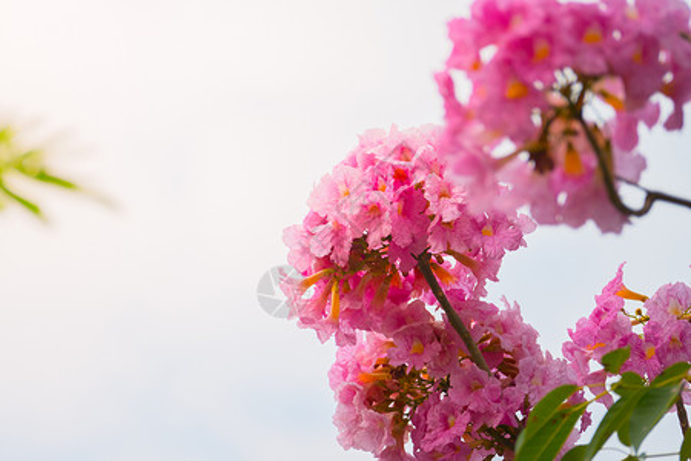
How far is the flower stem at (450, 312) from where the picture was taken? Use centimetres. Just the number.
124.9
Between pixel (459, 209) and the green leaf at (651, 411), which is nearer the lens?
green leaf at (651, 411)
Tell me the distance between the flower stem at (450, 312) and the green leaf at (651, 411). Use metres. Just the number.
0.286
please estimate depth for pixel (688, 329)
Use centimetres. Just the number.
130.3
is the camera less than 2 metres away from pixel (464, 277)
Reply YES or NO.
YES
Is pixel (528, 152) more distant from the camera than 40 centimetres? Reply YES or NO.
YES
